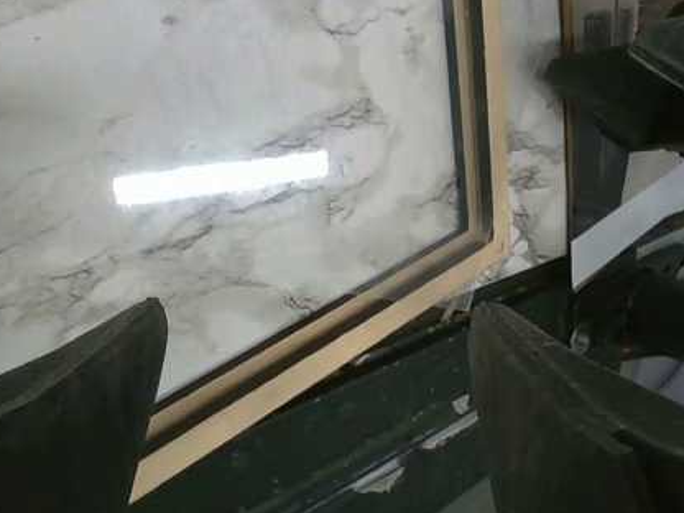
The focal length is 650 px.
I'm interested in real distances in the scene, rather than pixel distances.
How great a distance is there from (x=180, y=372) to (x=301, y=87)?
12.9 cm

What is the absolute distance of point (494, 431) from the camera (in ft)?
0.417

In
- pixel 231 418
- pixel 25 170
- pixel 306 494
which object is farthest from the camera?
pixel 306 494

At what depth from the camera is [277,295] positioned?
29.0 centimetres

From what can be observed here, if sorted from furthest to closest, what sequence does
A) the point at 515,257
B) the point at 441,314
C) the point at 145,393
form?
the point at 515,257 → the point at 441,314 → the point at 145,393

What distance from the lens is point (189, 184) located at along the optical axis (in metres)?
0.247

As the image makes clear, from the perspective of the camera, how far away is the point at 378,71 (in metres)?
0.296

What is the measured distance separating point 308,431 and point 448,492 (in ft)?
0.475

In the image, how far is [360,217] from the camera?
0.312 meters

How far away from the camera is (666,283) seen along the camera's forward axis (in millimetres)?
511

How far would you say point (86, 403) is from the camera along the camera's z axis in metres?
0.103

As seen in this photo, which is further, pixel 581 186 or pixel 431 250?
pixel 581 186

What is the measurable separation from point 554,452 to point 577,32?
1.181 ft

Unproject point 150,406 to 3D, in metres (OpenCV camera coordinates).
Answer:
(-0.041, 0.032, 0.139)

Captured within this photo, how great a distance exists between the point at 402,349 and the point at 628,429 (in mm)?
291

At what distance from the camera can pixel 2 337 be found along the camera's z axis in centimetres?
21.6

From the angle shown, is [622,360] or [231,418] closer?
[231,418]

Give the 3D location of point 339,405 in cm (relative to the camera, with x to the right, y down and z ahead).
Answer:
(-0.1, 7.8, 34.0)

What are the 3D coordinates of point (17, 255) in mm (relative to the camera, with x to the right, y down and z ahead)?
(-107, 0, 212)

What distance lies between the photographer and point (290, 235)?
28.6cm

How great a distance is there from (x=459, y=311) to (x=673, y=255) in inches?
11.86

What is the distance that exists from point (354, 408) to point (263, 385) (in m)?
0.090

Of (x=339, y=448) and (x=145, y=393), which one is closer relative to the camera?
(x=145, y=393)
